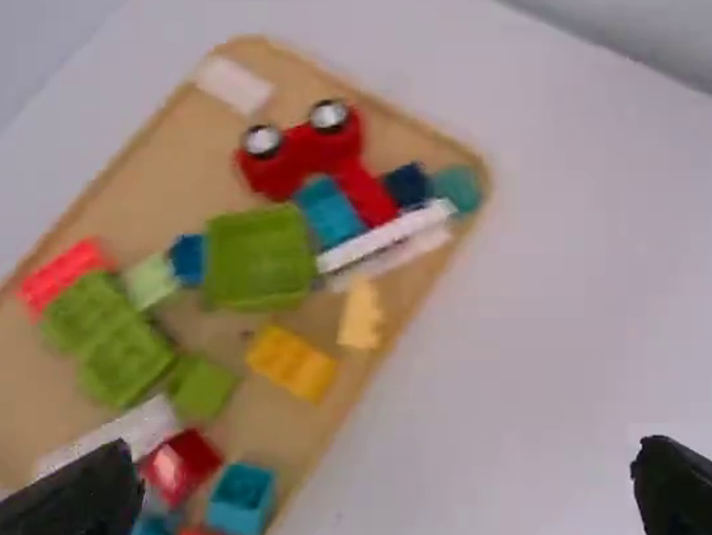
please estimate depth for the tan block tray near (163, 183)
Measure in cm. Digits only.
42.1
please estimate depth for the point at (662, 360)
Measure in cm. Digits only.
34.3
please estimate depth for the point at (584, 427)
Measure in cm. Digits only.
33.3
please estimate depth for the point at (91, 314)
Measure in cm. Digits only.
36.4
